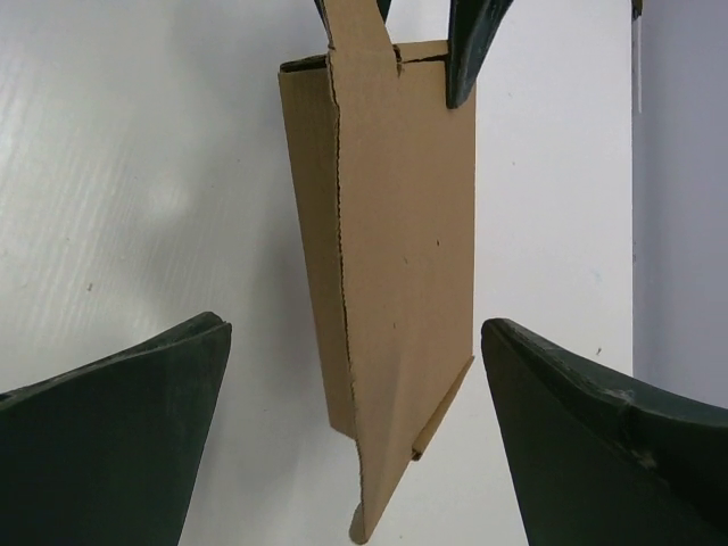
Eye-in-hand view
The camera sees pixel [23, 274] at a depth of 8.9 inches.
The camera sees pixel [230, 212] at a depth of 11.3 inches.
The depth of pixel [327, 29] is 4.4 inches.
